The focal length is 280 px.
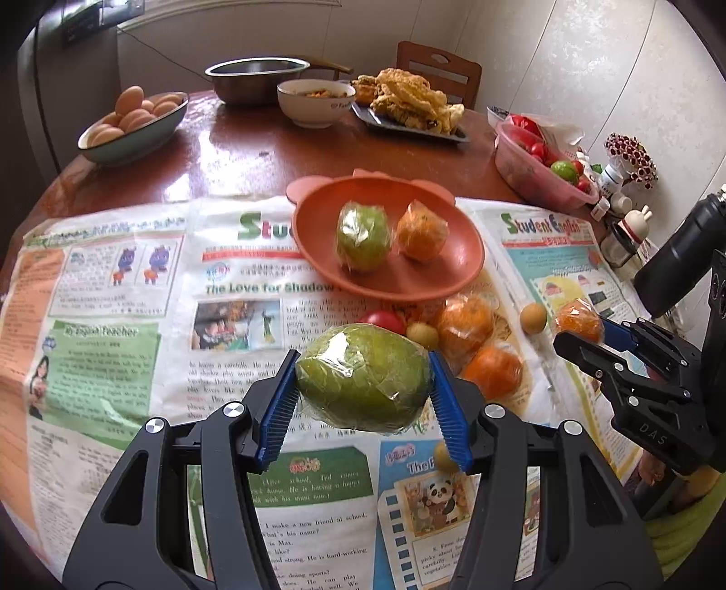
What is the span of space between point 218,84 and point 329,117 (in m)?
0.210

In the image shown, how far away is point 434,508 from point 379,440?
0.184 feet

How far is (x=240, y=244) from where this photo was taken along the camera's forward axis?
0.197 m

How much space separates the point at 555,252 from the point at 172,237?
41.3cm

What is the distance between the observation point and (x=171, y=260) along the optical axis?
0.177 meters

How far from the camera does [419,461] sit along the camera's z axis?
139mm

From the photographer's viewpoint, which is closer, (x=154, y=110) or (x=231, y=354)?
(x=231, y=354)

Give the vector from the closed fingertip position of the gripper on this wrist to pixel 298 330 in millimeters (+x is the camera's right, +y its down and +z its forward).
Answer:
(-39, -10, 40)

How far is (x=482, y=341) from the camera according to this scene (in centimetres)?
16.3

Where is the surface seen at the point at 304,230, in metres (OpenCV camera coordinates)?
(-0.041, -0.043, 0.194)

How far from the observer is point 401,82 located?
1.179ft

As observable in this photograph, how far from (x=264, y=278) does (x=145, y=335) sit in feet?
0.310

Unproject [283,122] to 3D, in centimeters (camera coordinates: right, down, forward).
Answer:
(-11.6, -24.6, 34.5)

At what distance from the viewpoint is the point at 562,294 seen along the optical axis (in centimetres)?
25.0

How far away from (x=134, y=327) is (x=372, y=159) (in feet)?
1.003

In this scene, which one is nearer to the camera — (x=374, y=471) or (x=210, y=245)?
(x=374, y=471)

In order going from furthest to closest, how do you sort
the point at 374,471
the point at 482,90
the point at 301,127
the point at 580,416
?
1. the point at 482,90
2. the point at 301,127
3. the point at 580,416
4. the point at 374,471

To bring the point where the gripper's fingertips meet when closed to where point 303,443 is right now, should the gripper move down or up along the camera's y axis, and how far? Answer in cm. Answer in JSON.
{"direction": "down", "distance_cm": 4.8}

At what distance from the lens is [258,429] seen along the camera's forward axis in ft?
0.227

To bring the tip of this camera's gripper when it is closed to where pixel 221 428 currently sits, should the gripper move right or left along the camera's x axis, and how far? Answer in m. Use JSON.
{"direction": "left", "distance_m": 0.039}

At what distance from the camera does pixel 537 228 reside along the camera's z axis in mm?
300

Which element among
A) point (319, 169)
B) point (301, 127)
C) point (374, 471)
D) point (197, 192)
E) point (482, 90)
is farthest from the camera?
point (482, 90)

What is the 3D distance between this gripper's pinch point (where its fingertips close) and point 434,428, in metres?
0.070

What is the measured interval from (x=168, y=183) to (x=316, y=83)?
0.276 meters

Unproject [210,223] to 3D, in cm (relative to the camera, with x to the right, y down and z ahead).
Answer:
(-12.6, -5.5, 20.2)

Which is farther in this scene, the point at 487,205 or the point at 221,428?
the point at 487,205

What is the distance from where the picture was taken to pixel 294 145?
30.6cm
